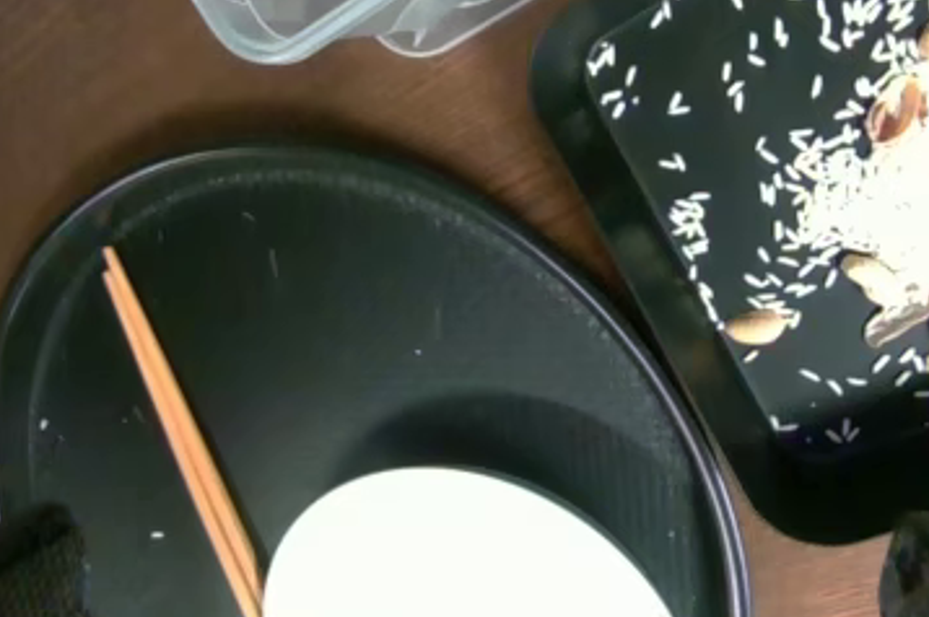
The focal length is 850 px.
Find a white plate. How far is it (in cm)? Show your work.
Location: (460, 605)
Edges: (265, 591), (652, 591)
Apparent size = 652 - 265 = 387 px
Physical size ≈ 16.5 cm
Depth = focal length · physical size / apparent size = 850 · 16.5 / 387 = 36.2 cm
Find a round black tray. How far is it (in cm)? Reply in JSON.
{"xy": [385, 335], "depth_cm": 33.9}
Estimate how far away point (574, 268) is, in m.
0.304
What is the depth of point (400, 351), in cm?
33.8
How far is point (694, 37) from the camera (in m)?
0.276
